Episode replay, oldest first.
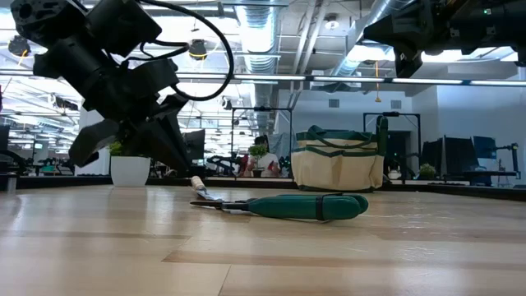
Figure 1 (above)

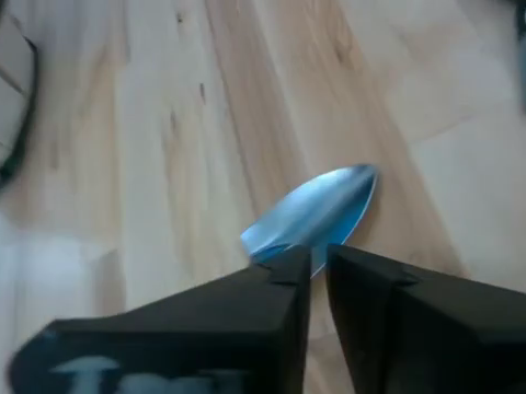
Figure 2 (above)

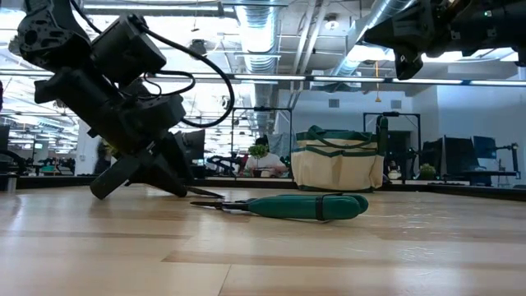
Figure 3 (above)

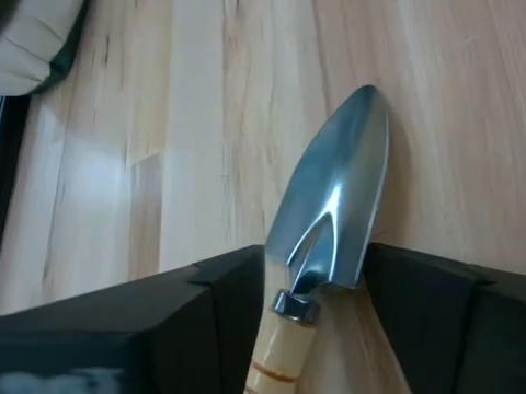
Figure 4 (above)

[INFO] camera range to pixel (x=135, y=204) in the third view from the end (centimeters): 22.8
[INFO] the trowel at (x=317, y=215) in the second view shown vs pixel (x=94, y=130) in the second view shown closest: trowel at (x=317, y=215) in the second view shown
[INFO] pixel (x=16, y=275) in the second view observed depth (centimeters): 28.7
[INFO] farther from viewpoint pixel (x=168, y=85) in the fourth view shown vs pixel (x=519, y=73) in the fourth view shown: pixel (x=168, y=85) in the fourth view shown
